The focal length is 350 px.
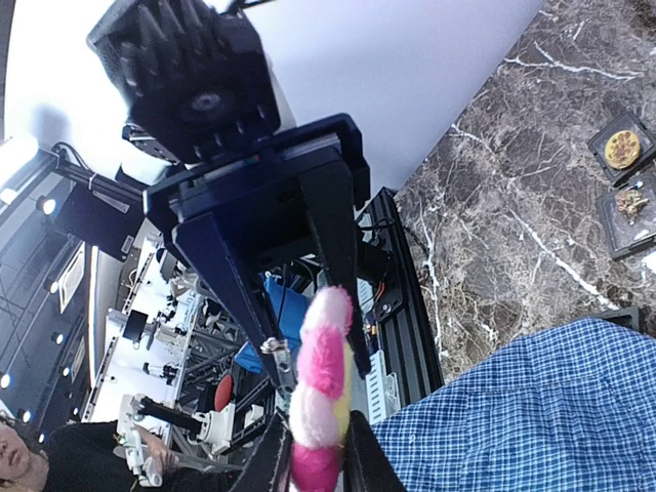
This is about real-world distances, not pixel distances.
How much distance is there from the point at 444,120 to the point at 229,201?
58.1 centimetres

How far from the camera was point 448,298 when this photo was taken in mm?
450

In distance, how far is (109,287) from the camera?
4.609 m

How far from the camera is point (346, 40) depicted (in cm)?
52.1

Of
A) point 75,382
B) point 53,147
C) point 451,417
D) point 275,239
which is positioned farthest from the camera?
point 75,382

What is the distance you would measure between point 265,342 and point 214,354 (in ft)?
12.482

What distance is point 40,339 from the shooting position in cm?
385.6

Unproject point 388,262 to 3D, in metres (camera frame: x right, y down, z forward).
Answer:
(0.120, 0.028, 0.589)

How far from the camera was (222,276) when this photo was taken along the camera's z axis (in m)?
0.131

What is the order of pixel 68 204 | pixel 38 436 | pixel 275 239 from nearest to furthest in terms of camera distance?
pixel 275 239 < pixel 68 204 < pixel 38 436

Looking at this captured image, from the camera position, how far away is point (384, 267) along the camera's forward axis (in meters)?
0.585

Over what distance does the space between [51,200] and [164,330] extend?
1959mm

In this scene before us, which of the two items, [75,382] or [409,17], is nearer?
[409,17]

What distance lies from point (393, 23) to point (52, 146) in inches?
30.98

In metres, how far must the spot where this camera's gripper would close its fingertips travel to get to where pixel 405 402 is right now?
0.398

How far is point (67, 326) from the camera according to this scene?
4.359 metres

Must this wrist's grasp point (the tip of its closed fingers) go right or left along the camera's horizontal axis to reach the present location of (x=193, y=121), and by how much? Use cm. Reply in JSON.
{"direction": "left", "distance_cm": 3.8}

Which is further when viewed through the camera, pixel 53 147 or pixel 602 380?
pixel 53 147

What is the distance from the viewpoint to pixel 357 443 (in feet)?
0.234

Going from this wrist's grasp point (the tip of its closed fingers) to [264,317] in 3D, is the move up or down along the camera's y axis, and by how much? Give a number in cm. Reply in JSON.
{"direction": "up", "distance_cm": 2.5}

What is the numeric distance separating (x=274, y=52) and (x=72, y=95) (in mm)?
443

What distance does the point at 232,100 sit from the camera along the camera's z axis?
96mm

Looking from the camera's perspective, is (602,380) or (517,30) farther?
(517,30)

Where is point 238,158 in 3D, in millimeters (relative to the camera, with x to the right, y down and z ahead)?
(-34, -37, 144)

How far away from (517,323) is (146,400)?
40.36 inches

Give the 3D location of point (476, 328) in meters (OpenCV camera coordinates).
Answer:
(0.188, 0.098, 0.383)

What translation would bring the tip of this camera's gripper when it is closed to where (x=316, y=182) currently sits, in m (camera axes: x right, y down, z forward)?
(-0.001, -0.077, 0.042)
